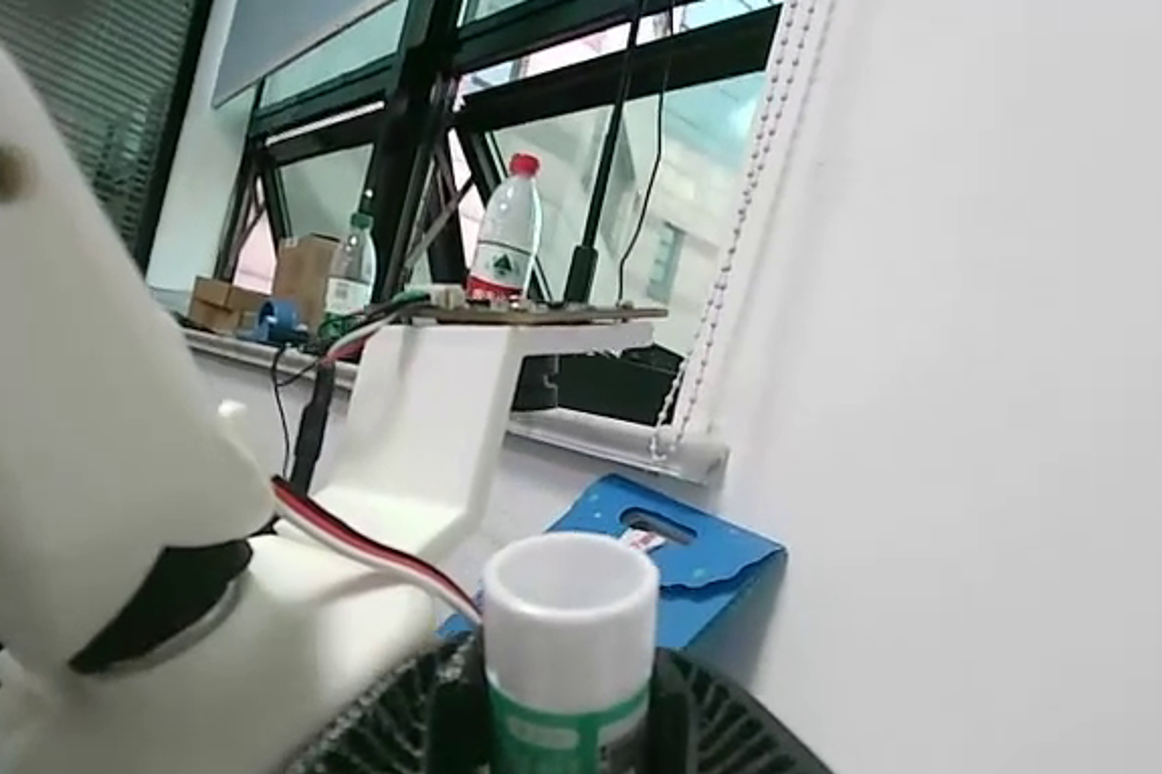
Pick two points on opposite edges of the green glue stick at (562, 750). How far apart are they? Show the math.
True size ≈ 1.9 cm
Edges: (494, 750), (641, 750)
Apparent size = 641 − 494 = 147 px
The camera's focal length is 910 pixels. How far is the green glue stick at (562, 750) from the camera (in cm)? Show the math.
Distance = focal length × true size ÷ apparent size = 910 × 1.9 ÷ 147 = 11.8 cm
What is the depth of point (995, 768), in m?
0.46
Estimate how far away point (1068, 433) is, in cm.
48.1
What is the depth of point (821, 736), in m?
0.54
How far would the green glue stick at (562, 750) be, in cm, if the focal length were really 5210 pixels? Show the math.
Distance = focal length × true size ÷ apparent size = 5210 × 1.9 ÷ 147 = 67.3 cm
